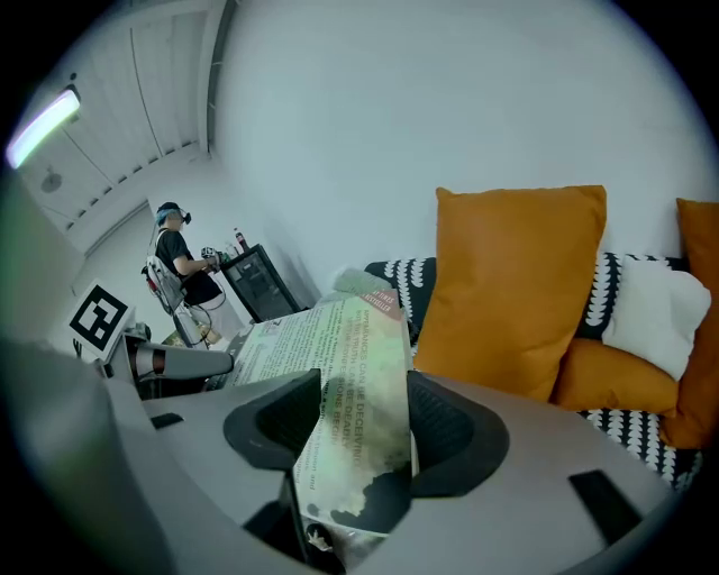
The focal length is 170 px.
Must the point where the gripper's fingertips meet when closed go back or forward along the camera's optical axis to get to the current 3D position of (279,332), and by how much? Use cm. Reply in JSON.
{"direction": "forward", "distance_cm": 3.2}

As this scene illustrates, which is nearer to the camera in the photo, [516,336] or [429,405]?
[429,405]

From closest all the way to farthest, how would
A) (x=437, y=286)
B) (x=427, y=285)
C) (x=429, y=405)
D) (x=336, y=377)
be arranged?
(x=429, y=405) < (x=336, y=377) < (x=437, y=286) < (x=427, y=285)

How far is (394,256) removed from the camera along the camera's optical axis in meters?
0.68

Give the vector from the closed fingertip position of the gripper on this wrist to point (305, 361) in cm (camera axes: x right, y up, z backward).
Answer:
(-3.7, 0.1, -1.0)

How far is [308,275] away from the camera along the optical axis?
1.51 meters

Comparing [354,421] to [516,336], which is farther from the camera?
[516,336]

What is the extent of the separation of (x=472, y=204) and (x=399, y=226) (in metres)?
0.32

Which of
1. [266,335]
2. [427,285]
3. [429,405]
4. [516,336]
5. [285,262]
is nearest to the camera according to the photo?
[429,405]

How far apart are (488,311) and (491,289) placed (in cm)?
4.2

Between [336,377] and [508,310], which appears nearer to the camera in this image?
[336,377]

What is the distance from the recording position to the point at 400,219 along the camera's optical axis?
1.845 feet

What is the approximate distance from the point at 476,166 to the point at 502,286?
30.8 centimetres

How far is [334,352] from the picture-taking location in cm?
11.3

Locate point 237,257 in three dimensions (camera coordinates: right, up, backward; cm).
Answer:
(-98.6, 25.9, -113.1)

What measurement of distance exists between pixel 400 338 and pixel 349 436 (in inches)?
2.61

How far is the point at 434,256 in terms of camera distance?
551 millimetres

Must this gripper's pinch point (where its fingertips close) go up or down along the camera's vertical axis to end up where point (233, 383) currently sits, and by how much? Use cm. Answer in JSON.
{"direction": "down", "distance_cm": 4.7}

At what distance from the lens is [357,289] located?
27.18 inches

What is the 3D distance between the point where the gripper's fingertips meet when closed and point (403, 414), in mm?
42

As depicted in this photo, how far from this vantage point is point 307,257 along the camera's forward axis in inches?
51.30

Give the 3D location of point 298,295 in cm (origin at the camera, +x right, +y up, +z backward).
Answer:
(-86.9, -6.7, -214.8)

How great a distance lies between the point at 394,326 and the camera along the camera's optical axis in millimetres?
111

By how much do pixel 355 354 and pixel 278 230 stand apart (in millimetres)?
1618

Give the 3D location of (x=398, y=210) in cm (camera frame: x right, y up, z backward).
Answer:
(11.7, 27.7, -54.6)

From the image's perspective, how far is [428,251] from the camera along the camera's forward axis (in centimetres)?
55.8

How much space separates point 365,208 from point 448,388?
68.1 cm
